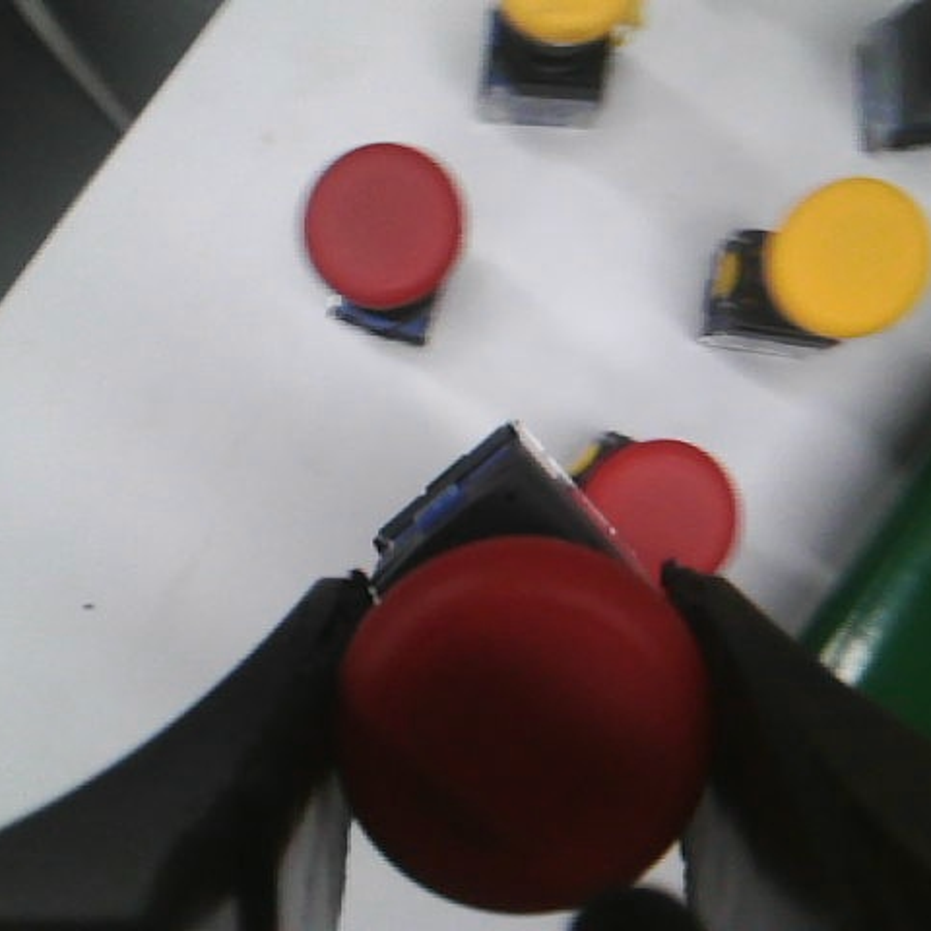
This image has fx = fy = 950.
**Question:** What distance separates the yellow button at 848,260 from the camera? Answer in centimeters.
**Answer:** 22.2

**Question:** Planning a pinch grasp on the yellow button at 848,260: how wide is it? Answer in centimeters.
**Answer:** 3.9

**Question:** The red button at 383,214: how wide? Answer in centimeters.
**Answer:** 3.6

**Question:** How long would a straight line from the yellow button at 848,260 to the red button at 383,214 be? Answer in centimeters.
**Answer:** 10.8

